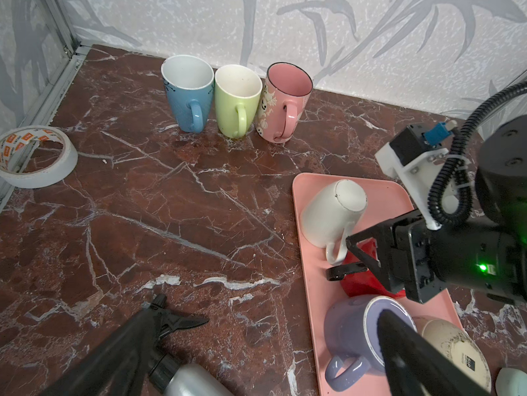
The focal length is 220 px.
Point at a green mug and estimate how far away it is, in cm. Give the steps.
Pixel: (239, 83)
Opposite edges: (214, 100), (258, 101)
Size in pixels = √((258 − 214)² + (101 − 100)²) = 44 px
Physical size ≈ 7.7 cm
Distance from the camera = focal length × physical size ÷ size in pixels = 220 × 7.7 ÷ 44 = 38.5 cm
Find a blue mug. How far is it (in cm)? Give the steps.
Pixel: (186, 72)
Opposite edges: (183, 54), (200, 131)
Size in pixels = √((200 − 183)² + (131 − 54)²) = 79 px
Physical size ≈ 13.3 cm
Distance from the camera = focal length × physical size ÷ size in pixels = 220 × 13.3 ÷ 79 = 37.0 cm
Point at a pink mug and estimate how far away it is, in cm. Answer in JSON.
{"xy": [278, 94], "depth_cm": 37.9}
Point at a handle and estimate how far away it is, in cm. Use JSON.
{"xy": [197, 114], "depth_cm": 34.7}
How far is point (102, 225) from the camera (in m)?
0.320
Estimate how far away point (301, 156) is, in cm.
48.0
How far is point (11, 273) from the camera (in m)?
0.270
